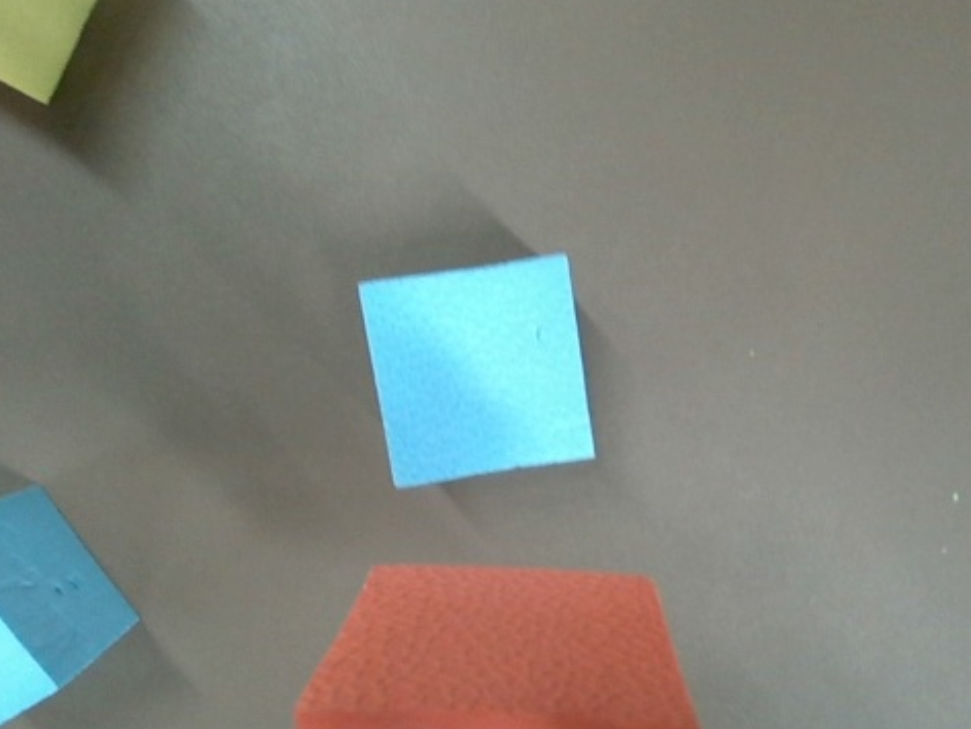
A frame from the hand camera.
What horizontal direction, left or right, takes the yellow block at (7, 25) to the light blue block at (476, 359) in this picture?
right
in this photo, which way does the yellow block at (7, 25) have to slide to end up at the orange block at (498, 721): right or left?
right
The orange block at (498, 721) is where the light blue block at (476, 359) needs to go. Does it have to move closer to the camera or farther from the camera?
closer
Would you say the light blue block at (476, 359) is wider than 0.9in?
yes
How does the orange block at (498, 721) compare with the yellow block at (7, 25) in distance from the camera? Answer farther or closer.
closer
